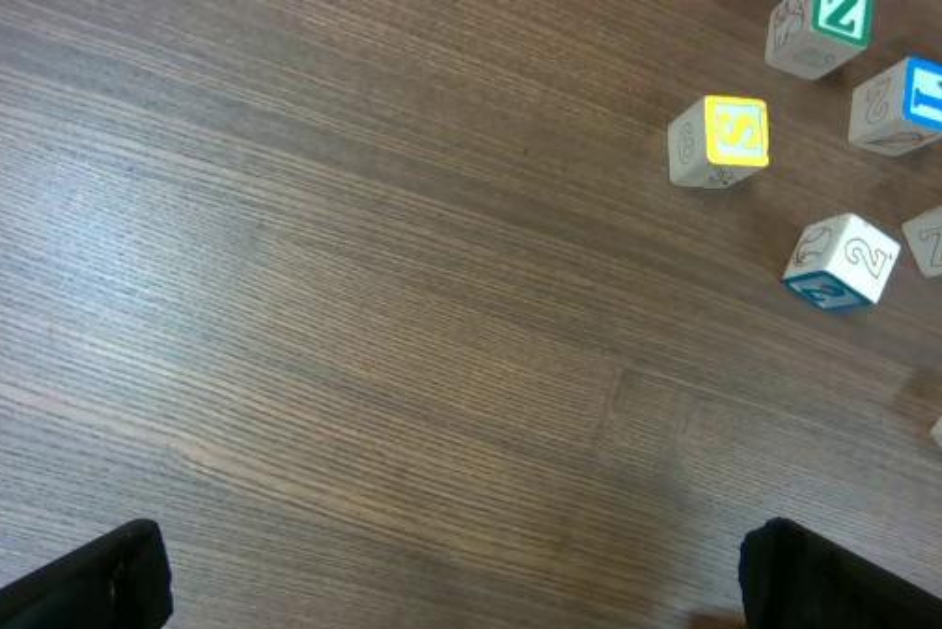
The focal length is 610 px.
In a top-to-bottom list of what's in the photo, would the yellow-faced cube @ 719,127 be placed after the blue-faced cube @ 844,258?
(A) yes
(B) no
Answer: B
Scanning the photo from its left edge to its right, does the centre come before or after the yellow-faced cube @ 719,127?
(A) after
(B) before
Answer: B
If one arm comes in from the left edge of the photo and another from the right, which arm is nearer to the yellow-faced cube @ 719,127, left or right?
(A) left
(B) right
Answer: B
